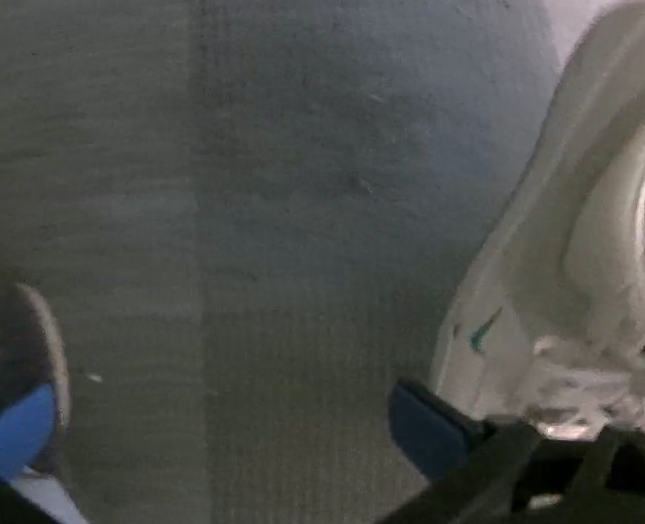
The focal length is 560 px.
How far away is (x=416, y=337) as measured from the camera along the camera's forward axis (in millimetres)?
363

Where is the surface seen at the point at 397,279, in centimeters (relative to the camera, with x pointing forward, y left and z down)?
(36.6, -5.0, 1.1)

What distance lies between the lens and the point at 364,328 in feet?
1.186

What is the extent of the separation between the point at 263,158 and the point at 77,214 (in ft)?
0.434

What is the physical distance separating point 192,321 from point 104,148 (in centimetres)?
13.5

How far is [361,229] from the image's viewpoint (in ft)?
1.204

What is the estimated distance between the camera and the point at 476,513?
74 mm

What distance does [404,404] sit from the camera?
130 millimetres

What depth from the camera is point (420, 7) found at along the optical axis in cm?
38.5

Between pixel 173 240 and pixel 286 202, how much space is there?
0.259 feet

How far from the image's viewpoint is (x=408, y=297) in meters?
0.365

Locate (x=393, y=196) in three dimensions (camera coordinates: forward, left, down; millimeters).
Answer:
(370, -48, -44)

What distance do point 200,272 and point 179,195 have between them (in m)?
0.053

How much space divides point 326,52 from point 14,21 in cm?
24.4

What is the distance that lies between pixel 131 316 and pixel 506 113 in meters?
0.302

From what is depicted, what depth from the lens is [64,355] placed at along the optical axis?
0.342 metres

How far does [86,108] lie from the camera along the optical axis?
355 mm

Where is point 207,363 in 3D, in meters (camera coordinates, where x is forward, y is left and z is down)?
(0.352, 0.074, 0.066)
